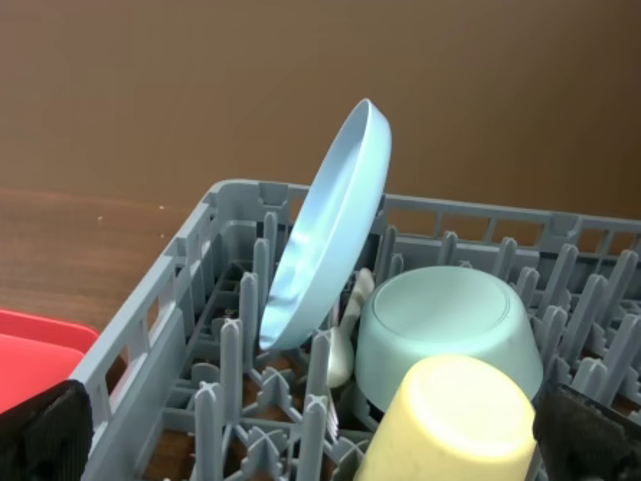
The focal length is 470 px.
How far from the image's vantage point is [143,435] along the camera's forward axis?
0.272 m

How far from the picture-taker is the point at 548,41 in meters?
0.509

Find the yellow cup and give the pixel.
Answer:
(454,429)

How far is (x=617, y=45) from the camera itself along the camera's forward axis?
19.90 inches

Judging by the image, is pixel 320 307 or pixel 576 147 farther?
pixel 576 147

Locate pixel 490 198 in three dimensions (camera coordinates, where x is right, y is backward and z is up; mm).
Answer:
(214, -592, 54)

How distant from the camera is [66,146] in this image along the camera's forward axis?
60.0 centimetres

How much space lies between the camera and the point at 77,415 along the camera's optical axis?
8.9 cm

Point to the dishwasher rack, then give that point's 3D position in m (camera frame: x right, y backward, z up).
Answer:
(189, 249), at (-0.098, -0.346, -0.007)

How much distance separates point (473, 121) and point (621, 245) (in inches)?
8.15

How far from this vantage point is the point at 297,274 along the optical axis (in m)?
0.380

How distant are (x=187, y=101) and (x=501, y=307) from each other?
0.445m

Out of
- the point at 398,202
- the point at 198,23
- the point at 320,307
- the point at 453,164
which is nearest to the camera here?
the point at 320,307

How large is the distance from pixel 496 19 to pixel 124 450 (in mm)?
525

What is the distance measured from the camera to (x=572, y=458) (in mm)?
83

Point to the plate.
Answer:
[326, 221]

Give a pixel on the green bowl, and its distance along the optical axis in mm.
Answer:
(448, 329), 265 mm

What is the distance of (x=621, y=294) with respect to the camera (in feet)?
1.439

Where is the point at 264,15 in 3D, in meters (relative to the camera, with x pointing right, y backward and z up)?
(-0.063, -0.516, 0.253)

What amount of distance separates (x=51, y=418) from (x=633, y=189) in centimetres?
66.3

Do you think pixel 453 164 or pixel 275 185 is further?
pixel 453 164
